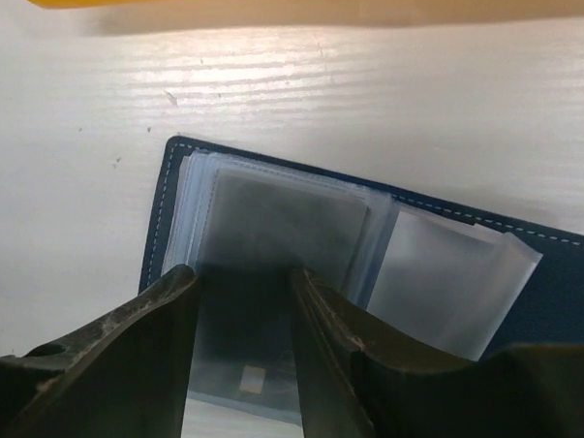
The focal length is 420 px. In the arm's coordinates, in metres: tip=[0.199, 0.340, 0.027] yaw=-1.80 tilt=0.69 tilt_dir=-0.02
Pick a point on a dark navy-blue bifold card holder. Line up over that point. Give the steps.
Dark navy-blue bifold card holder: at (580, 297)
Where the gripper would land: (246, 273)
Offset right in the image ≈ 0.118 m
Offset up in the image ≈ -0.004 m
Image right, in the arm's axes = (cos(yaw), sin(yaw)) = (cos(-1.80), sin(-1.80)) = (-0.227, -0.974)
Image up, in the arm's axes = (-sin(yaw), cos(yaw)) = (0.974, -0.227)
Move = offset right × image right + offset up × image up = 0.118 × (-0.227, -0.974) + (-0.004) × (0.974, -0.227) = (-0.031, -0.114) m
Target = tip + move = (0.199, 0.340) + (-0.031, -0.114) = (0.168, 0.226) m
Distance to move = √((-0.031)² + (-0.114)²) = 0.118 m
Lined up before the move (within 0.02 m)? 0.118 ≥ 0.02, so no
